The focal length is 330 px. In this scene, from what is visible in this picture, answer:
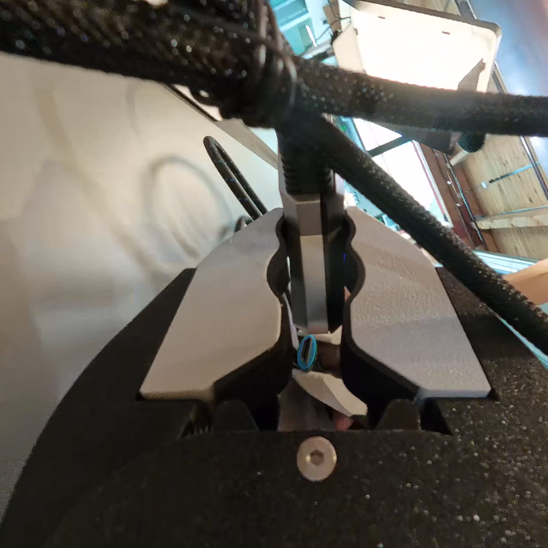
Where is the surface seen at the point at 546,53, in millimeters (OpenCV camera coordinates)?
(1691, -1364, 1655)

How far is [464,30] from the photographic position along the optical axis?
0.421m

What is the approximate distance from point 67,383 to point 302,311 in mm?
73

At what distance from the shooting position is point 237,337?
0.254 feet

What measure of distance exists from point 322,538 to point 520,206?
5507 millimetres

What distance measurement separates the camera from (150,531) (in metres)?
0.050

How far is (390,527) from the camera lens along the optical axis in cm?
4.6

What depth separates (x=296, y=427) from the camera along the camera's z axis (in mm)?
253

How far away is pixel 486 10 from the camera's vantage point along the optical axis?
1.731 metres

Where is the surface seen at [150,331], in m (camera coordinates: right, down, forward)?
(-0.027, 0.012, 0.082)

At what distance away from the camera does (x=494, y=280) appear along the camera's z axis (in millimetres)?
69

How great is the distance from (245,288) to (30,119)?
0.108 metres

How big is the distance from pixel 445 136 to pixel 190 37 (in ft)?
2.351

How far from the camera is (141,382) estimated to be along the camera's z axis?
7.2 cm

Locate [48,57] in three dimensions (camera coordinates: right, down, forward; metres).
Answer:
(-0.028, -0.028, 0.044)

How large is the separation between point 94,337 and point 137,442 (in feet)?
0.233

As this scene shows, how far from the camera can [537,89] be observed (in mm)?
1691
